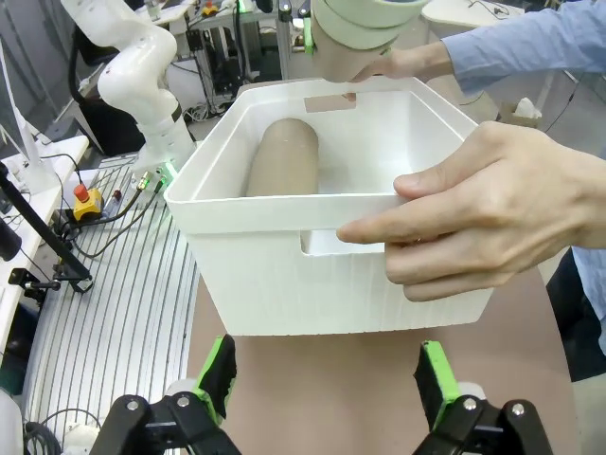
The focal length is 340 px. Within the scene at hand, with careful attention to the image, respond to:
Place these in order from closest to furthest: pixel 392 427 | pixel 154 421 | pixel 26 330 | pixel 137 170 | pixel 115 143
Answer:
pixel 154 421 < pixel 392 427 < pixel 26 330 < pixel 137 170 < pixel 115 143

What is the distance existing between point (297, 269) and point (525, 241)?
0.521 feet

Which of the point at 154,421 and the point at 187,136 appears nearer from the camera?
the point at 154,421

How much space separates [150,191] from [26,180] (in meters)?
0.407

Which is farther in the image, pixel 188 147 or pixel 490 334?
pixel 188 147

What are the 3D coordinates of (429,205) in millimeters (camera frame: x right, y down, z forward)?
(55, -14, 148)

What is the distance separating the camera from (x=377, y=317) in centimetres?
28.7

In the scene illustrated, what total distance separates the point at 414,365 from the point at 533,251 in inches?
13.67

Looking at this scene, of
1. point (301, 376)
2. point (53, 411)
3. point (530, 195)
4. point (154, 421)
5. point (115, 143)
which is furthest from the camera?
point (115, 143)

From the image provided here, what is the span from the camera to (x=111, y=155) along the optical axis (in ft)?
7.012

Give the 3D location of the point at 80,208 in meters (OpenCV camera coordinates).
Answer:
(-0.618, -0.077, 0.786)

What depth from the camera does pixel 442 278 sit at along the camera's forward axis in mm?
165

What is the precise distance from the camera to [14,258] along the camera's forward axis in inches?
24.92

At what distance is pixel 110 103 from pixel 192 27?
1582 mm

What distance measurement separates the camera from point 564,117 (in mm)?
2245

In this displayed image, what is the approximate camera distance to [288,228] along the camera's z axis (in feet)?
0.733

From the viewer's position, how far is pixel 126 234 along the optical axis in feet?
2.585

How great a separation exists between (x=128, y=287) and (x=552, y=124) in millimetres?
2949

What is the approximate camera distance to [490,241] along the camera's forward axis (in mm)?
137

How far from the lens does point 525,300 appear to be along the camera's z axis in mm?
478

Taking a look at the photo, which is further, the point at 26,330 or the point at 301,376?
the point at 26,330

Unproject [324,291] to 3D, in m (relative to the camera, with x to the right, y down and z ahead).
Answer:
(0.012, 0.043, 0.266)

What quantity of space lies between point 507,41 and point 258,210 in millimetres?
415
